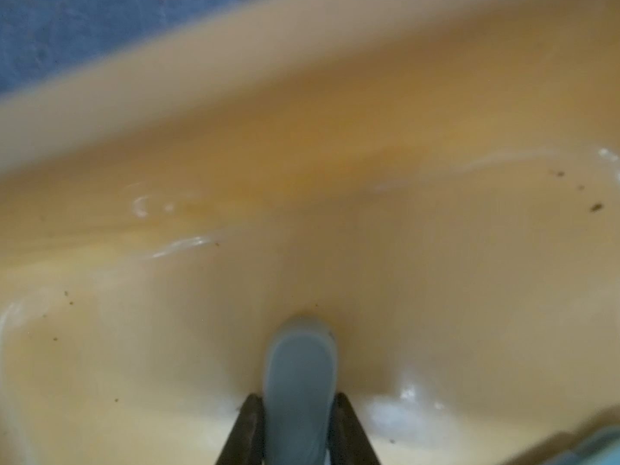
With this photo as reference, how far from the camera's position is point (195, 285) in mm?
90

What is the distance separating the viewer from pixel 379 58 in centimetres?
8.1

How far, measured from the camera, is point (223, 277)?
0.293 ft

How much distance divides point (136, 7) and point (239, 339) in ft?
0.316

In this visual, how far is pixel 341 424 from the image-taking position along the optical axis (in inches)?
3.01

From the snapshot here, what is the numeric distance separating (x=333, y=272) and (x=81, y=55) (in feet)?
0.316

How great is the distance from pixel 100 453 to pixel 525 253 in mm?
156

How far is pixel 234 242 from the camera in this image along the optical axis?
0.088 meters

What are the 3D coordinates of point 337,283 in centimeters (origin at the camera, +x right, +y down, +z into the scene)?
(0.8, 1.5, 8.8)

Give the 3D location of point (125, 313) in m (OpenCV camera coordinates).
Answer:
(-0.061, 0.025, 0.092)

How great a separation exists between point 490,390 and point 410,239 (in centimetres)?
5.2

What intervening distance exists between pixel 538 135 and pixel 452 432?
87 millimetres

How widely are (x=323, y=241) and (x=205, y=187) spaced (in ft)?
0.129

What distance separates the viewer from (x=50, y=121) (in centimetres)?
8.6

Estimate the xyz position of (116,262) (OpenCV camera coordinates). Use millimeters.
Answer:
(-63, 9, 91)

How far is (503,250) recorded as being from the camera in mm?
86

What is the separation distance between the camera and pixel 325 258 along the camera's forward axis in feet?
0.287

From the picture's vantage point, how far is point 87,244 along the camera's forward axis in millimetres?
91
